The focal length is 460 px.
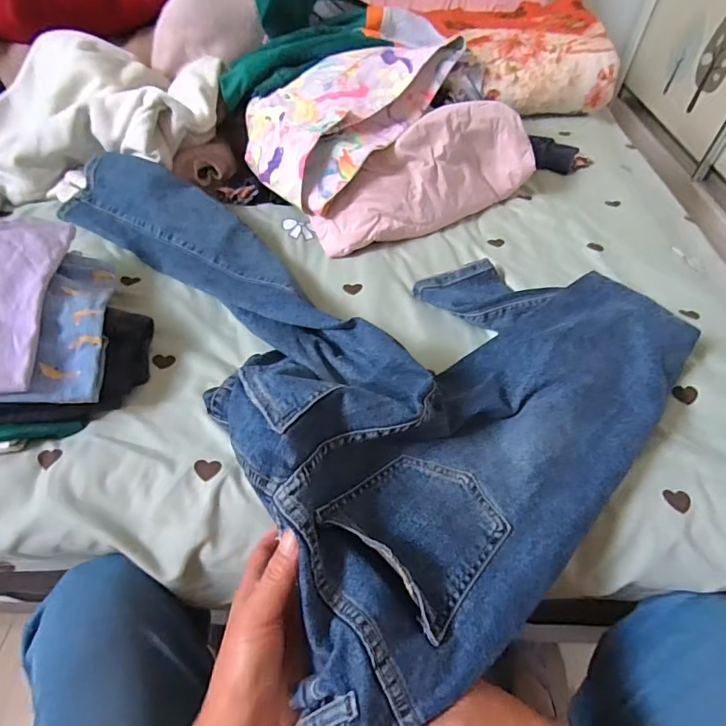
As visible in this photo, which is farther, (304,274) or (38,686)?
(304,274)

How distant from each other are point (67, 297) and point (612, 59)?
116.0 centimetres

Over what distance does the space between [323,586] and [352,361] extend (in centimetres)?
22.6

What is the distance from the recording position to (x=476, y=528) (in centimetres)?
38.2

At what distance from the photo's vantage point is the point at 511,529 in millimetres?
382

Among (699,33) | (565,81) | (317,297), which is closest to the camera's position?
(317,297)

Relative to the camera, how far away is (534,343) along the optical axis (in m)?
0.522

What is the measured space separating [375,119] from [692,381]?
0.556m

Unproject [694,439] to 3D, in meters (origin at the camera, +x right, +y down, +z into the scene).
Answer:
(0.345, 0.079, 0.483)

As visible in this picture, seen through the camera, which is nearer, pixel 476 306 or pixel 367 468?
pixel 367 468

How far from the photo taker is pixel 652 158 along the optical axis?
2.309m

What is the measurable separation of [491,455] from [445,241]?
0.394m

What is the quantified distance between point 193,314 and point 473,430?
1.252 feet

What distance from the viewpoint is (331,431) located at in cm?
39.3

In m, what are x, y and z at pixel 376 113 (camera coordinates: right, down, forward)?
(0.021, -0.373, 0.696)

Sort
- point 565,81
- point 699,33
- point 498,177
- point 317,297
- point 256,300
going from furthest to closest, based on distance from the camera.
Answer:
point 699,33
point 565,81
point 498,177
point 317,297
point 256,300

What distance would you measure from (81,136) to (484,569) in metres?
0.849

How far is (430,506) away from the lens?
1.295 feet

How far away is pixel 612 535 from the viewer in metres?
0.425

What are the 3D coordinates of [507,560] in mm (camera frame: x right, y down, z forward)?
(113, 154, 363)

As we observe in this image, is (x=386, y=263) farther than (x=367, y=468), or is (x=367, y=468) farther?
(x=386, y=263)

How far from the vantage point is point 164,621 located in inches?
15.67

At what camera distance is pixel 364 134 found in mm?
688
